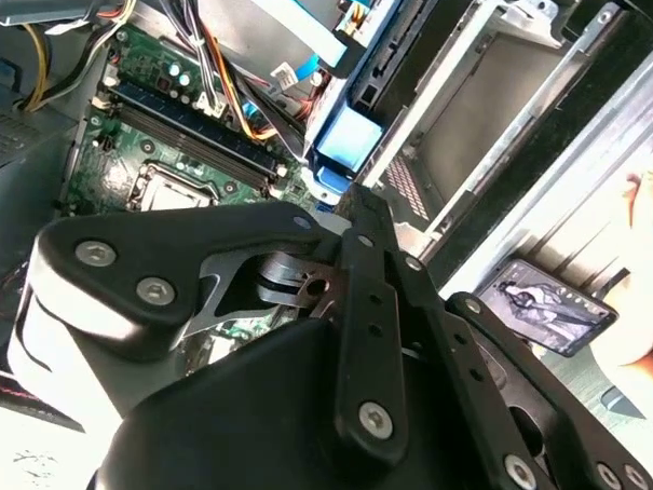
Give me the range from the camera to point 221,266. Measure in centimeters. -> 9.5 cm.
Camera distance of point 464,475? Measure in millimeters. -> 69 mm.
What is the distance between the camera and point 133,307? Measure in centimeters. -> 6.8 cm.
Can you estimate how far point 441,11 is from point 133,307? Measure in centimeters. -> 18.0 cm.
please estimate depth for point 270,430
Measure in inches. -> 2.5 in.
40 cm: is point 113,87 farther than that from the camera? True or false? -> False.
